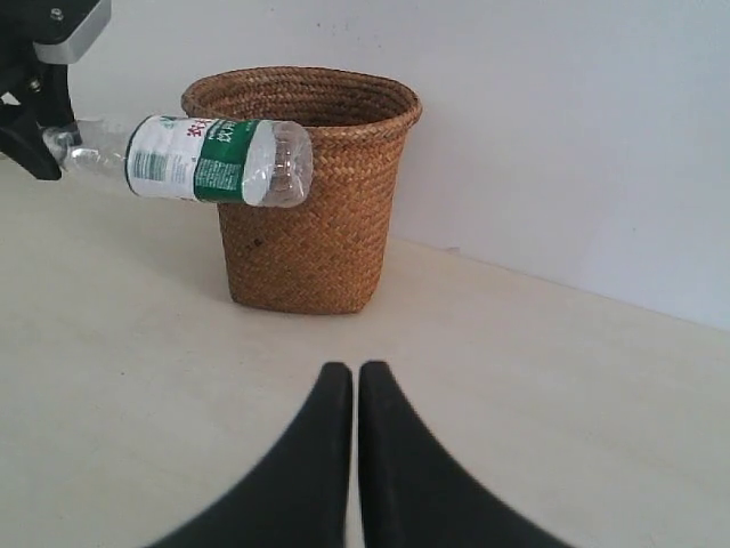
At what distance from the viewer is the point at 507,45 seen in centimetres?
62.5

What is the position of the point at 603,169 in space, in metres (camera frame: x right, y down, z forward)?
(0.272, -0.089, 0.640)

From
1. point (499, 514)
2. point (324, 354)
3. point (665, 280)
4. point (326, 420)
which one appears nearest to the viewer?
point (499, 514)

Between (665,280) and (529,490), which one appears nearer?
(529,490)

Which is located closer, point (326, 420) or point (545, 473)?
point (326, 420)

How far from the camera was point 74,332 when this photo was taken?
2.051 ft

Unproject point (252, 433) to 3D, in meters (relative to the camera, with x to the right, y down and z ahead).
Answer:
(-0.100, 0.168, 0.514)

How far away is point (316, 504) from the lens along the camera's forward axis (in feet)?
0.22

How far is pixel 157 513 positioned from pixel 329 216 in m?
0.30

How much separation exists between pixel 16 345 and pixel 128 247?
0.21 m

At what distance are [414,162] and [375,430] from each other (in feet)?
2.24

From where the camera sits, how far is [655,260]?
0.66 m

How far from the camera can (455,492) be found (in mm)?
70

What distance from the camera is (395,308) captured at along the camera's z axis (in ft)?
2.24

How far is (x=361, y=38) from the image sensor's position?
0.70 metres

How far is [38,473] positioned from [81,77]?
0.75 metres

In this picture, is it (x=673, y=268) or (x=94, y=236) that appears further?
(x=94, y=236)

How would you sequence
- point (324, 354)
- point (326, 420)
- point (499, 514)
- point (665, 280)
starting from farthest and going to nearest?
1. point (665, 280)
2. point (324, 354)
3. point (326, 420)
4. point (499, 514)

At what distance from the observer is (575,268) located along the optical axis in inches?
28.19

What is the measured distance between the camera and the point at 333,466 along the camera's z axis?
7.7cm

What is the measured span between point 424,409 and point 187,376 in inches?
9.46

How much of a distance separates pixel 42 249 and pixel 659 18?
0.79 metres

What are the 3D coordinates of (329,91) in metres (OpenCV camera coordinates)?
(-0.043, -0.199, 0.717)
